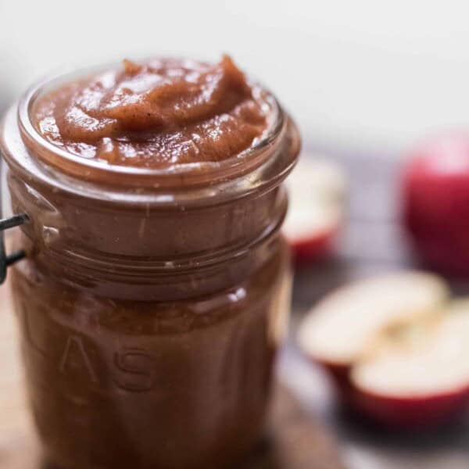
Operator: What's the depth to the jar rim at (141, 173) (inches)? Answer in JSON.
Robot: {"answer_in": 12.5}
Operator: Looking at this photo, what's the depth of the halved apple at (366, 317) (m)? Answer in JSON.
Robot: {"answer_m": 0.448}
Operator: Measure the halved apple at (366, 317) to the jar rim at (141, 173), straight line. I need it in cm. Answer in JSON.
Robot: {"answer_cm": 15.4}
